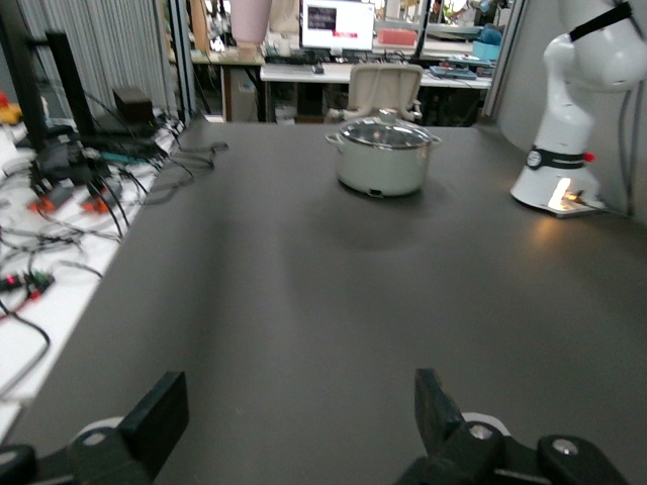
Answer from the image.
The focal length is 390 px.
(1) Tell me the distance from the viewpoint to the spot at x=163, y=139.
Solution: 128.5 cm.
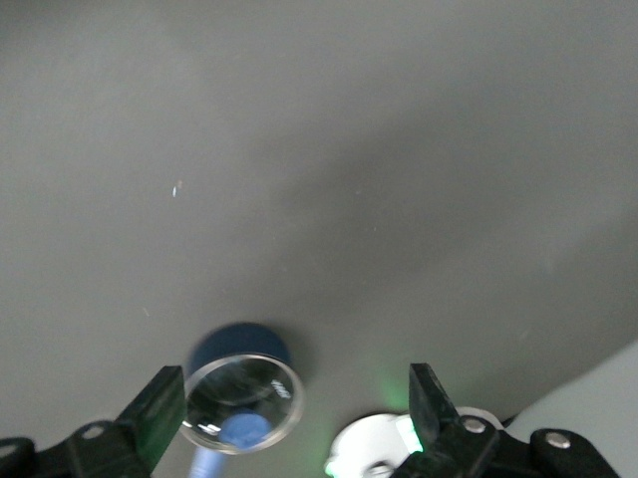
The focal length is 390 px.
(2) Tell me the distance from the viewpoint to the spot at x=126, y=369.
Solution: 56.7 cm.
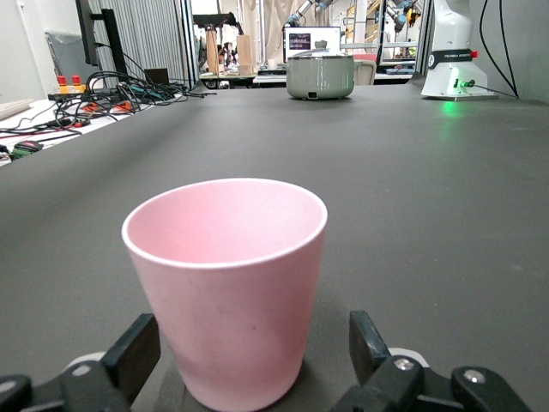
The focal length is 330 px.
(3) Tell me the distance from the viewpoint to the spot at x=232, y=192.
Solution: 15.3 cm.
